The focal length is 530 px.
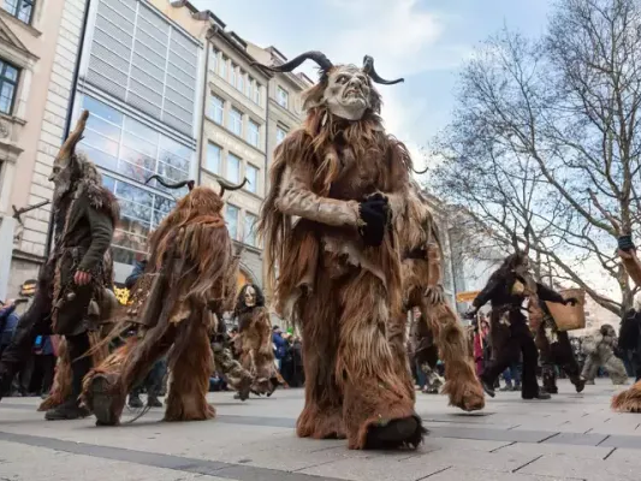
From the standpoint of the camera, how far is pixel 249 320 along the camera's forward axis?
29.5 ft

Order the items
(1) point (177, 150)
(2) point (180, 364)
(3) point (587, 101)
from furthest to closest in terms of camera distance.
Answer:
1. (1) point (177, 150)
2. (3) point (587, 101)
3. (2) point (180, 364)

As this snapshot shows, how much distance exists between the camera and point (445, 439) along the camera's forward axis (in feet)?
9.06

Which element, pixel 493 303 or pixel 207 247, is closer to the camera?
pixel 207 247

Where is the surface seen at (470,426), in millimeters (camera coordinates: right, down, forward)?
(1024, 1266, 3584)

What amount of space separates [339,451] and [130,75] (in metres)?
22.6

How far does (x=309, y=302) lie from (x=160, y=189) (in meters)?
20.5

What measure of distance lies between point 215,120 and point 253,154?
3.16 metres

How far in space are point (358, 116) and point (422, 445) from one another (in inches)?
74.2

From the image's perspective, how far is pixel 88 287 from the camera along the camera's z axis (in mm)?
4391

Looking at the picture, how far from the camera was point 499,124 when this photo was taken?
62.5ft

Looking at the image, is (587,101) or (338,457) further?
(587,101)

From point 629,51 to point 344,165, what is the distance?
700 inches

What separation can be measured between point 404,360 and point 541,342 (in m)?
6.00

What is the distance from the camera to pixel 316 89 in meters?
3.39

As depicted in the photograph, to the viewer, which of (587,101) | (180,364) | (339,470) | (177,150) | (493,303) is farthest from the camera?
(177,150)

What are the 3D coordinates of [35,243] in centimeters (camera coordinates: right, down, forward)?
(-876, 9, 1627)

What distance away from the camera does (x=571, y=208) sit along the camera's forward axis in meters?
18.6

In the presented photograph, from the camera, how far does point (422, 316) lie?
18.5ft

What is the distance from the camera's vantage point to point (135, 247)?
2023 centimetres

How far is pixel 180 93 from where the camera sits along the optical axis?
24693 mm

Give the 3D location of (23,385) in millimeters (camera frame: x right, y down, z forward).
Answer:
(-5150, 2512, 9182)

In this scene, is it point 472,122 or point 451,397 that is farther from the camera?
point 472,122
